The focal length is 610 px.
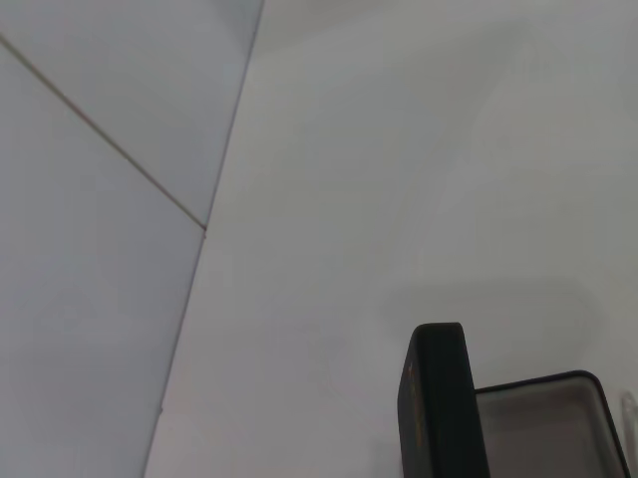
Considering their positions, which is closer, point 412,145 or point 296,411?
point 296,411

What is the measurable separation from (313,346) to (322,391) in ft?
0.099

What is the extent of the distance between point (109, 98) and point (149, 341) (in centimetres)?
16.0

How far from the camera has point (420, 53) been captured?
0.466 m

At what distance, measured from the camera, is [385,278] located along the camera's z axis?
367 millimetres

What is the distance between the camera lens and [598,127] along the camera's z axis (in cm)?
35.1

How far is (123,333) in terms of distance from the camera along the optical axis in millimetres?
374

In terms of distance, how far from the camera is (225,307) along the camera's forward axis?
417 millimetres

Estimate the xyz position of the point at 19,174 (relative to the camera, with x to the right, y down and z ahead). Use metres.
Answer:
(-0.155, -0.036, 0.324)

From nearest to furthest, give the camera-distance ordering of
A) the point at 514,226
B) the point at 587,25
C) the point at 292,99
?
the point at 514,226
the point at 587,25
the point at 292,99

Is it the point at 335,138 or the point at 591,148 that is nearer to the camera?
the point at 591,148

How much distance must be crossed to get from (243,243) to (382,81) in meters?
0.165

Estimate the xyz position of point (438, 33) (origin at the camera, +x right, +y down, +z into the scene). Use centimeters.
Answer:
(9.6, -16.0, 46.9)

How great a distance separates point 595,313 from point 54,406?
27.7 cm

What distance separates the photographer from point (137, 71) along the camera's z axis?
0.427m

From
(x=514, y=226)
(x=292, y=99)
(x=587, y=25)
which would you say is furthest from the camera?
(x=292, y=99)

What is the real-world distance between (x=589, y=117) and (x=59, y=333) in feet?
1.061

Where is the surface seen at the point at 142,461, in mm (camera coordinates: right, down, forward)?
(-103, 134, 371)

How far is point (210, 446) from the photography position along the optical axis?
0.361 metres

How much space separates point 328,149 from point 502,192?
145mm

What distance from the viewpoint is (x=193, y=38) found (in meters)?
0.499

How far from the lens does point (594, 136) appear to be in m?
0.348
